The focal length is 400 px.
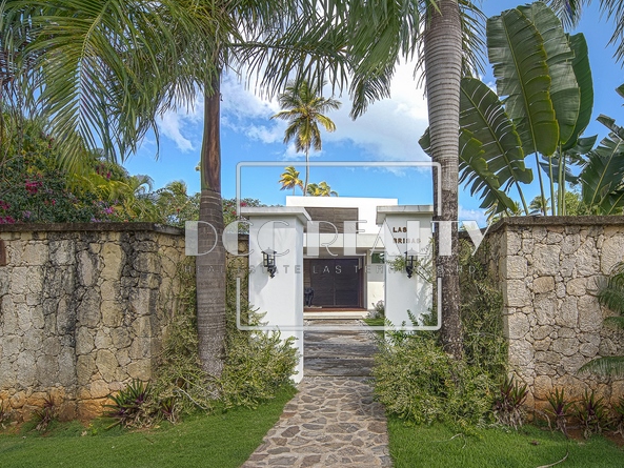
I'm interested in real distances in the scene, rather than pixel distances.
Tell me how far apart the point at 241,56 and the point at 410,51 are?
3.13m

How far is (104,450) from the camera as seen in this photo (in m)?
4.79

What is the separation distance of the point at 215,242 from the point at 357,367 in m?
4.09

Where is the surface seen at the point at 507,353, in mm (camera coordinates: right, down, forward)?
(2612, 1601, 5060)

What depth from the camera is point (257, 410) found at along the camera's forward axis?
570cm

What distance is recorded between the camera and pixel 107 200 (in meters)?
10.3

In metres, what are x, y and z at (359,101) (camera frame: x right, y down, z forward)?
(0.89, -2.45, 7.38)

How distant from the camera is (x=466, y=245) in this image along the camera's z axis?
6168 millimetres

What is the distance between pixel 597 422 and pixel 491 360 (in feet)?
4.46

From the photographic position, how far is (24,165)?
7.74 meters

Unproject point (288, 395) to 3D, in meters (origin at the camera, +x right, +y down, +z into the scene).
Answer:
(-0.36, 2.62, 6.34)

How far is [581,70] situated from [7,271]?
9758mm

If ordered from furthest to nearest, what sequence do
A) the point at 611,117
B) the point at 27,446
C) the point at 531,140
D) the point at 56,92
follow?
the point at 611,117, the point at 531,140, the point at 27,446, the point at 56,92

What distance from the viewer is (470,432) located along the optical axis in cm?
454

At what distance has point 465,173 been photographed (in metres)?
7.44

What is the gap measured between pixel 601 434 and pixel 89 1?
7.80m

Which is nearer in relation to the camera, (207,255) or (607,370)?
(607,370)

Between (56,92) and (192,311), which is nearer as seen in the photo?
(56,92)

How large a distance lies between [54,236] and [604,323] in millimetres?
7703

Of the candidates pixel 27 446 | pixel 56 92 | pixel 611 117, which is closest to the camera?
pixel 56 92

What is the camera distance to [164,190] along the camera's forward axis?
742 inches

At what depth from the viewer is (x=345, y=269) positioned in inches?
804

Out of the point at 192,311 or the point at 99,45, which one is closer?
the point at 99,45
